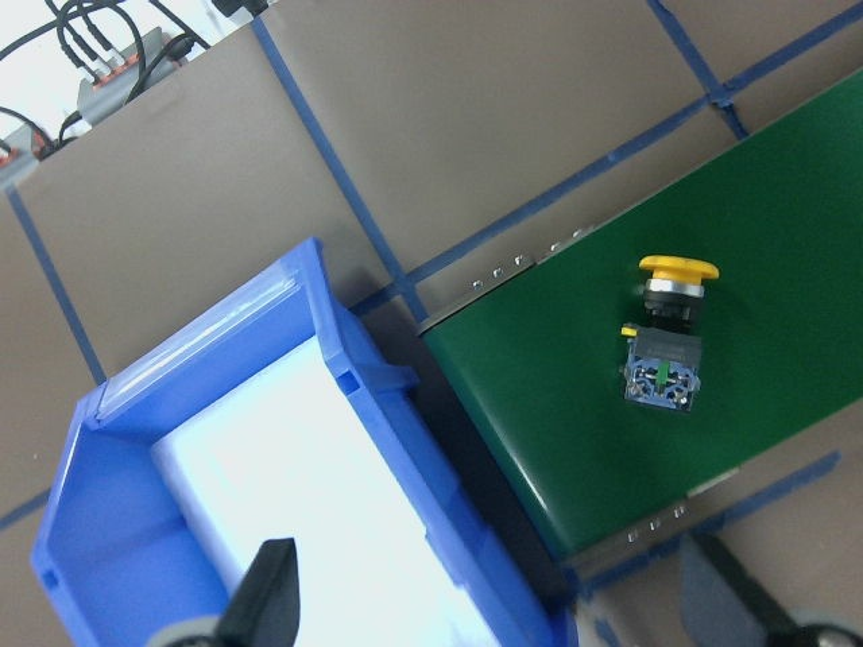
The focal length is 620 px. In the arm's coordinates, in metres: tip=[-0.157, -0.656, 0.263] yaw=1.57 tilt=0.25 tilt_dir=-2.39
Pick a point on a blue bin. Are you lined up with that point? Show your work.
Blue bin: at (124, 569)
Spot straight below the gripper: (516, 452)
Offset right in the image ≈ -0.222 m
Offset up in the image ≈ -0.066 m
Image right, in the arm's axes = (cos(yaw), sin(yaw)) = (cos(1.57), sin(1.57)) = (0.001, 1.000)
Image up, in the arm's axes = (-sin(yaw), cos(yaw)) = (-1.000, 0.001)
Move = offset right × image right + offset up × image up = -0.222 × (0.001, 1.000) + (-0.066) × (-1.000, 0.001) = (0.066, -0.222) m
New position = tip + move = (-0.157, -0.656) + (0.066, -0.222) = (-0.091, -0.878) m
Distance to move = √(0.066² + (-0.222)²) = 0.232 m
Lined up (within 0.02 m)? 0.232 ≥ 0.02, so no
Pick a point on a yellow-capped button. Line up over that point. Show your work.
Yellow-capped button: at (672, 268)
Spot straight below the gripper: (516, 452)
Offset right in the image ≈ 0.086 m
Offset up in the image ≈ 0.100 m
Image right, in the arm's axes = (cos(yaw), sin(yaw)) = (cos(1.57), sin(1.57)) = (0.001, 1.000)
Image up, in the arm's axes = (-sin(yaw), cos(yaw)) = (-1.000, 0.001)
Move = offset right × image right + offset up × image up = 0.086 × (0.001, 1.000) + 0.100 × (-1.000, 0.001) = (-0.100, 0.086) m
New position = tip + move = (-0.157, -0.656) + (-0.100, 0.086) = (-0.257, -0.570) m
Distance to move = √((-0.100)² + 0.086²) = 0.132 m
Lined up before the move (within 0.02 m)? 0.132 ≥ 0.02, so no
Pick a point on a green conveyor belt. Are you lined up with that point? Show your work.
Green conveyor belt: at (531, 356)
Spot straight below the gripper: (516, 452)
Offset right in the image ≈ 0.010 m
Offset up in the image ≈ 0.054 m
Image right, in the arm's axes = (cos(yaw), sin(yaw)) = (cos(1.57), sin(1.57)) = (0.001, 1.000)
Image up, in the arm's axes = (-sin(yaw), cos(yaw)) = (-1.000, 0.001)
Move = offset right × image right + offset up × image up = 0.010 × (0.001, 1.000) + 0.054 × (-1.000, 0.001) = (-0.054, 0.010) m
New position = tip + move = (-0.157, -0.656) + (-0.054, 0.010) = (-0.211, -0.646) m
Distance to move = √((-0.054)² + 0.010²) = 0.055 m
Lined up (within 0.02 m)? 0.055 ≥ 0.02, so no
